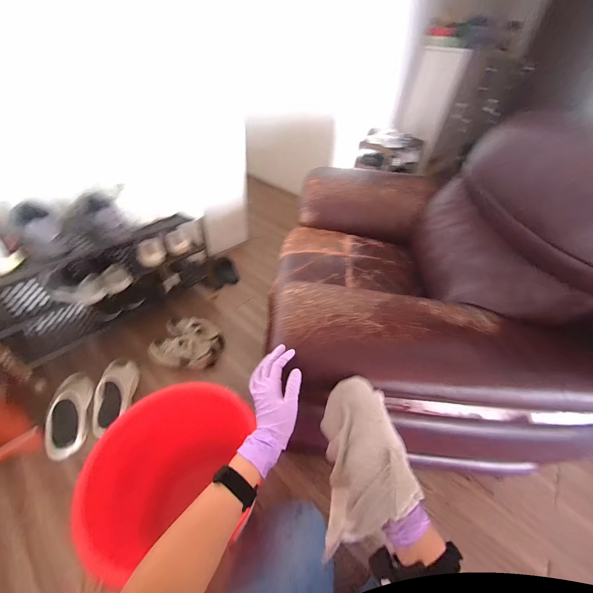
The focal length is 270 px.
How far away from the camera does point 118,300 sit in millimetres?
1102

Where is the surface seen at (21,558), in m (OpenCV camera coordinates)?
(-0.695, 0.661, 0.673)

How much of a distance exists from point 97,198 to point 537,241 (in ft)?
4.399

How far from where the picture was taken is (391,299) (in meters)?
0.670

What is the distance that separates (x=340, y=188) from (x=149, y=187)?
941 mm

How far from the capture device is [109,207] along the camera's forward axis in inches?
36.47

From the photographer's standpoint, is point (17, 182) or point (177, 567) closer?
point (177, 567)

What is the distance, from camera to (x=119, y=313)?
110.3 centimetres

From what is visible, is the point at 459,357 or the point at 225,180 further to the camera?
the point at 225,180

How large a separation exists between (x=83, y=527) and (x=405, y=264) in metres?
1.231

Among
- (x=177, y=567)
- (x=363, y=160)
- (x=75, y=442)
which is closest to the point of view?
(x=177, y=567)

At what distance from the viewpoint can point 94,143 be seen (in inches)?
46.14

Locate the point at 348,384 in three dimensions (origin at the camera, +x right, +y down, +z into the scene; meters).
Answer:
(0.092, 0.156, 0.474)

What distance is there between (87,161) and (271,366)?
1.315 m

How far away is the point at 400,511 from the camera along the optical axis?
0.331 meters

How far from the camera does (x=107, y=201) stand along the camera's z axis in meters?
0.924

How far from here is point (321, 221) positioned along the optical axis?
1.315 meters

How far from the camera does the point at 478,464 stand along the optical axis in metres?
0.779

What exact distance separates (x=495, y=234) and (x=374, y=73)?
1932 millimetres

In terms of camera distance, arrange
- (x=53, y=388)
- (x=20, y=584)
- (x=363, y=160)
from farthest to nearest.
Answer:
(x=363, y=160)
(x=53, y=388)
(x=20, y=584)

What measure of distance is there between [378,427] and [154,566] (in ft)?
0.991

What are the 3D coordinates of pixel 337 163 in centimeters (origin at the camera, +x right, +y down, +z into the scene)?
(36.3, -115.9, 233.5)
